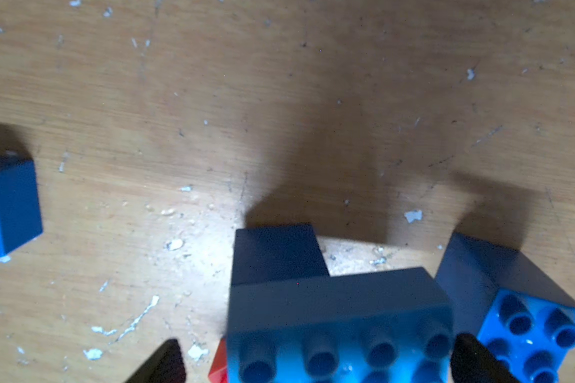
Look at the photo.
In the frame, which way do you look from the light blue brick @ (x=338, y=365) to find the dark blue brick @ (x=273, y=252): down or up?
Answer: Up
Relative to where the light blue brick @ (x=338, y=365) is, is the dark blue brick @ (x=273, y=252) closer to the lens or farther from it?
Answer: Farther
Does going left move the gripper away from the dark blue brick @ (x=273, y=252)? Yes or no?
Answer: No
